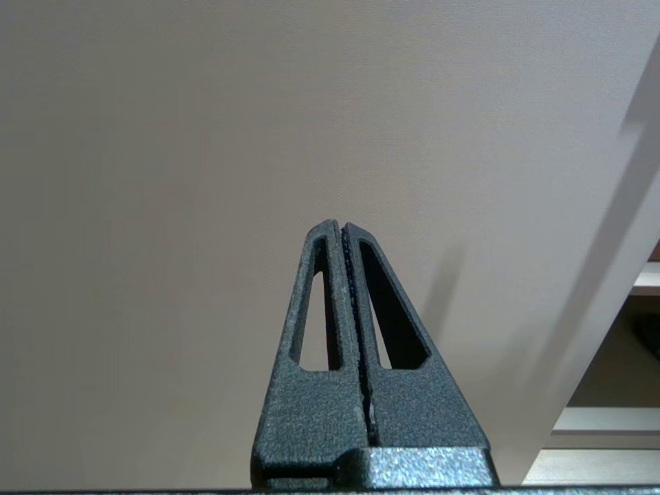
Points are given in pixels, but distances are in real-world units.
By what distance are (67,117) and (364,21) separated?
26.1cm

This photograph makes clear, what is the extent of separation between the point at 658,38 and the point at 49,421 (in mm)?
799

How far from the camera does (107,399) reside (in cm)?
56.9

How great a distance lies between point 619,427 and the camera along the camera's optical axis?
882mm

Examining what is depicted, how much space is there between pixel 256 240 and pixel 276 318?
109 millimetres

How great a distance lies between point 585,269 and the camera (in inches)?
20.40

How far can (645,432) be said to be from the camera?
0.885m

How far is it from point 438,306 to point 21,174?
0.452 metres

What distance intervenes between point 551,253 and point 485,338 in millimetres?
134

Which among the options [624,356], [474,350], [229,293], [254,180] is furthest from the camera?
[624,356]

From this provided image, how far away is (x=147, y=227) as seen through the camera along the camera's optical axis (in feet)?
1.425

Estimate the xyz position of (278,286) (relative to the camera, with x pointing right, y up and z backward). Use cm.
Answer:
(-5.8, -4.3, -48.9)

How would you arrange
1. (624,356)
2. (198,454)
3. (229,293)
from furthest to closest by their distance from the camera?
(624,356), (198,454), (229,293)

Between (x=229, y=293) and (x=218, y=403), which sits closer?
(x=229, y=293)

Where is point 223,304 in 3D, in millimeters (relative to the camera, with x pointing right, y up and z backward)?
(-121, -65, -497)

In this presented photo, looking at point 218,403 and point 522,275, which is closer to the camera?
point 522,275

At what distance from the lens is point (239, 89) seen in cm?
37.2

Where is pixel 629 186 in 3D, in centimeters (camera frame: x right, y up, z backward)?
(29.6, 6.0, -46.2)

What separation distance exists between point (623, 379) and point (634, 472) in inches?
7.25

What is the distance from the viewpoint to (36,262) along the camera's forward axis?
1.457ft

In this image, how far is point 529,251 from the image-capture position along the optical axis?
496mm

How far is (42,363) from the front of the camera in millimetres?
523

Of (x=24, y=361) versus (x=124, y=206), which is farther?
(x=24, y=361)
